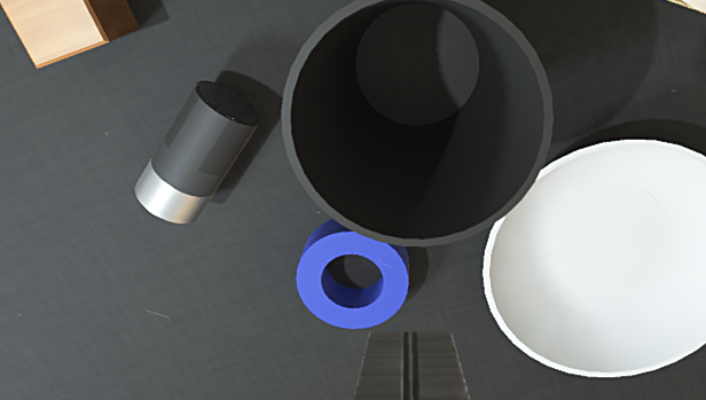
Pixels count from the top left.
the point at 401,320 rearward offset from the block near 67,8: 89 mm
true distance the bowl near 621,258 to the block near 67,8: 283 mm
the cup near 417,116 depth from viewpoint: 307 mm
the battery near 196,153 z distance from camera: 294 mm
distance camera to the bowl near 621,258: 328 mm
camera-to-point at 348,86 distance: 289 mm
